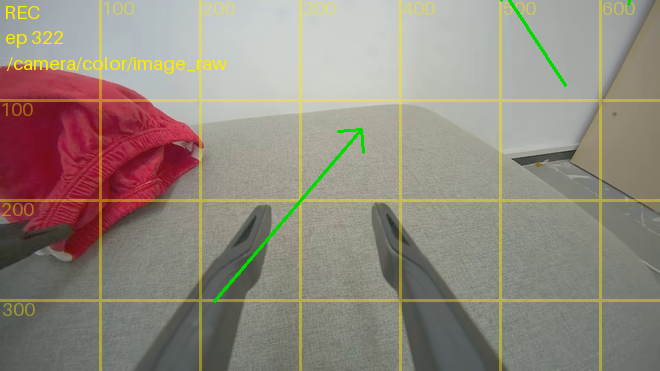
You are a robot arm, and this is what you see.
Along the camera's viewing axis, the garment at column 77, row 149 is 19.2 cm out.
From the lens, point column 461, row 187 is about 27.2 cm away.
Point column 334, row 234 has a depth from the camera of 22.4 cm.
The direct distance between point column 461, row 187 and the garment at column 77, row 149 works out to 35.9 cm.
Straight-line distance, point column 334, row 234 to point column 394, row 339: 9.6 cm.
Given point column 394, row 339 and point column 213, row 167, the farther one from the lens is point column 213, row 167.
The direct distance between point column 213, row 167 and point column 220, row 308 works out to 27.5 cm.
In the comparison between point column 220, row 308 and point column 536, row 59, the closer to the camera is point column 220, row 308.
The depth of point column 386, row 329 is 16.5 cm.
